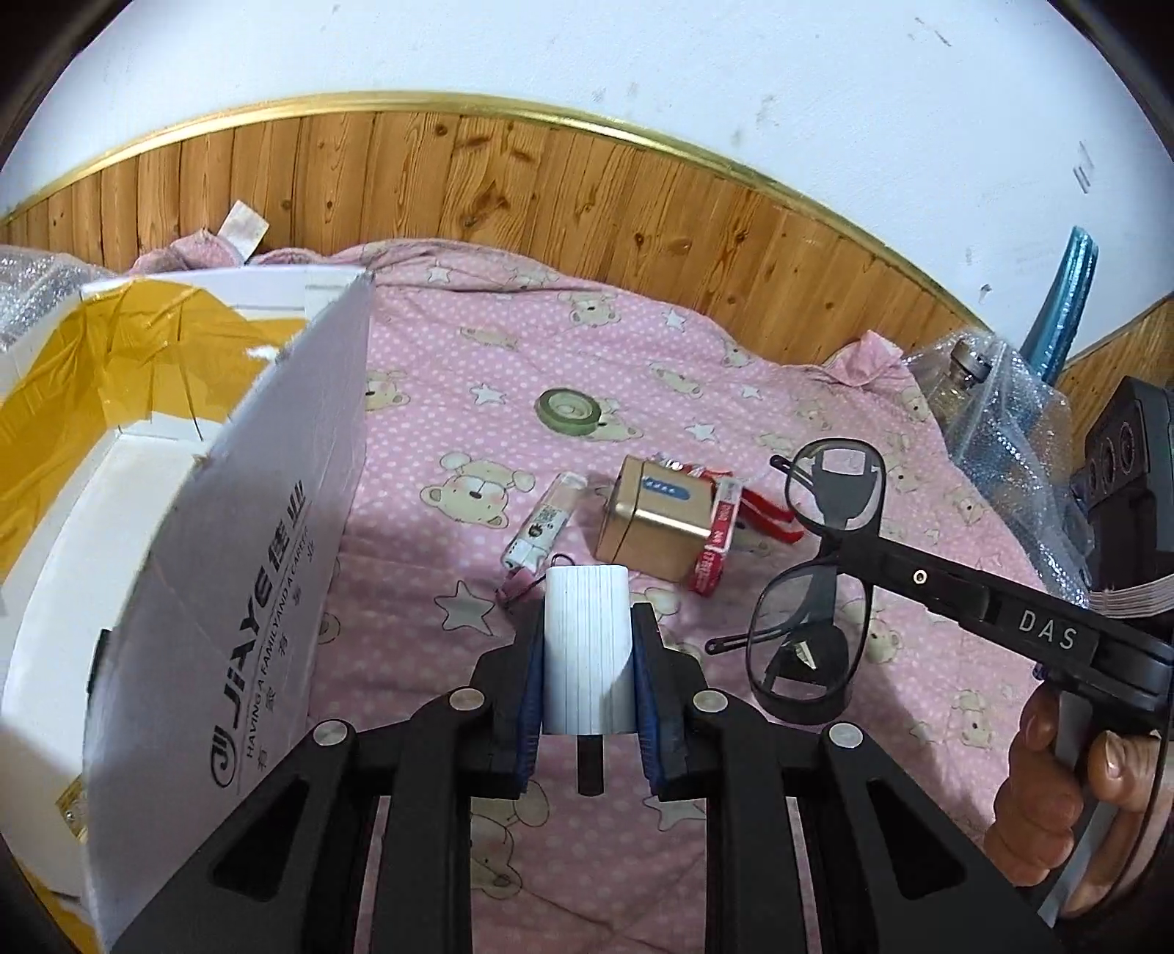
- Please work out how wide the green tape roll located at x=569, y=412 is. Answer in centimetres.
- 5.1 cm
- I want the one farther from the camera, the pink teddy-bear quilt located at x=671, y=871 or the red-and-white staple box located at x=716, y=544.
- the red-and-white staple box
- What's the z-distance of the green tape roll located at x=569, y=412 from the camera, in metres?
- 0.340 m
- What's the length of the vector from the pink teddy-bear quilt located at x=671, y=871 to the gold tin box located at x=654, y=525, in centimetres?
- 16.6 cm
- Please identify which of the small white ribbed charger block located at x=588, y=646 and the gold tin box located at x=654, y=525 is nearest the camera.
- the small white ribbed charger block
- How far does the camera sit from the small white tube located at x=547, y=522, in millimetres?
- 248 mm
